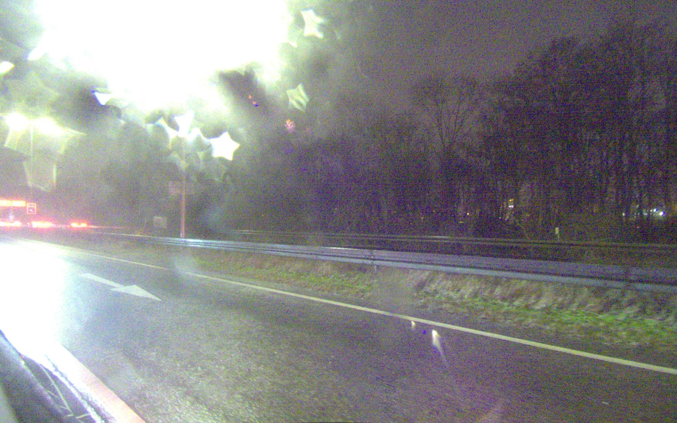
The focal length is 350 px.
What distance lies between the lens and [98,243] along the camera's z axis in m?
19.1

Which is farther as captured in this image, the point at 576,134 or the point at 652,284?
the point at 576,134

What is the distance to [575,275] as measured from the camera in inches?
193

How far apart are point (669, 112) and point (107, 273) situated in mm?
43800

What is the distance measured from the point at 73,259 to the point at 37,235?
2318 centimetres

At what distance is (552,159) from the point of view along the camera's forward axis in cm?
2386

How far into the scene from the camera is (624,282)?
4.53 m

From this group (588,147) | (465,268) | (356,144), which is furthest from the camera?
(588,147)

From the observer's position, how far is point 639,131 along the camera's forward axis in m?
27.5

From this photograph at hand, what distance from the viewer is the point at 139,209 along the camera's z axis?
175 ft

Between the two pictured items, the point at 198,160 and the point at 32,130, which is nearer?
the point at 32,130

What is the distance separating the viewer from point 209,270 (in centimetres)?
940

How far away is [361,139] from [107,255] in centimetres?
1676

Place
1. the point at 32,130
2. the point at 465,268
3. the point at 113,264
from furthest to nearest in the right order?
the point at 32,130
the point at 113,264
the point at 465,268

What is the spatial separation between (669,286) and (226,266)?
9.16 meters

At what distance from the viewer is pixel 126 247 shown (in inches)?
626

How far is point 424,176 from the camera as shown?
2545cm

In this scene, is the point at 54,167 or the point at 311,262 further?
the point at 54,167

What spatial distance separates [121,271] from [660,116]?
138 feet

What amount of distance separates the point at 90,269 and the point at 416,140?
1981cm

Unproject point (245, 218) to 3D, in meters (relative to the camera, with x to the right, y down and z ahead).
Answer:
(-8.77, 0.80, 35.37)

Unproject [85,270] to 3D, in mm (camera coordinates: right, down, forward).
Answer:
(-7237, 1710, 10283)

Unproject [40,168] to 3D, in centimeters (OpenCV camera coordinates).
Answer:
(-2729, -380, 3283)
